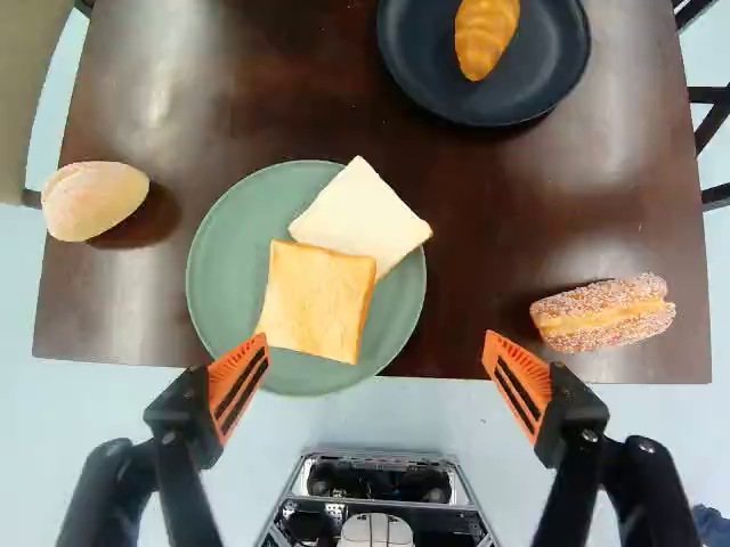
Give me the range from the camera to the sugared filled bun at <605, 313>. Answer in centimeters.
approx. 24.8 centimeters
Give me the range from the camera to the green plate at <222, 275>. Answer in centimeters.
approx. 29.3 centimeters
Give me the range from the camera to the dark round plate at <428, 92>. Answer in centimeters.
approx. 31.5 centimeters
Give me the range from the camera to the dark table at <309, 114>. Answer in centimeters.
approx. 32.5 centimeters
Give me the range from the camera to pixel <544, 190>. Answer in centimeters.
approx. 30.9 centimeters
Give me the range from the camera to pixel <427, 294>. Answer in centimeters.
approx. 30.1 centimeters
